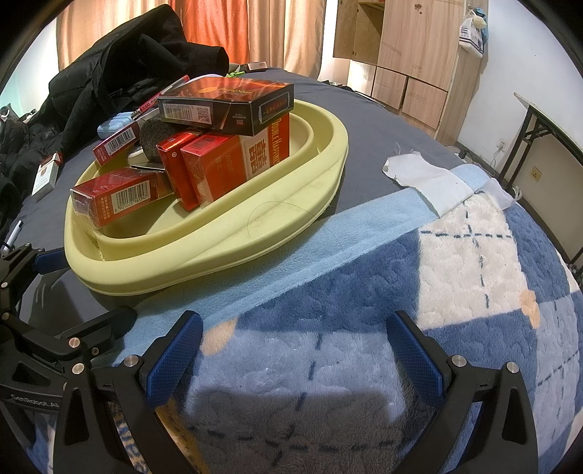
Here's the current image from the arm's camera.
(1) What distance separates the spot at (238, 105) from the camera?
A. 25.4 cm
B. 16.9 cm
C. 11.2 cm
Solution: C
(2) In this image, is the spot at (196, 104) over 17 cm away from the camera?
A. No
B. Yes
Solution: A
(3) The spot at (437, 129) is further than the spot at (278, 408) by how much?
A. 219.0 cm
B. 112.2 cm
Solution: B
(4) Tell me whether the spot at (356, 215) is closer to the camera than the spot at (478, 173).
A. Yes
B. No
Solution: A
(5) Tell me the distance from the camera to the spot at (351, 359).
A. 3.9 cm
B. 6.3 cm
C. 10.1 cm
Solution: C
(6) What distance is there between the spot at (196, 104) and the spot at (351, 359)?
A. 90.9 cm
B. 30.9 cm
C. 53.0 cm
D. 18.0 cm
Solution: D
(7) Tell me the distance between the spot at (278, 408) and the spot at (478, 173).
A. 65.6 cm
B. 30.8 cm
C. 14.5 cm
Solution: B
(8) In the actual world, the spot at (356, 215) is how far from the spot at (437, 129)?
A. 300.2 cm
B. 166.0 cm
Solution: B
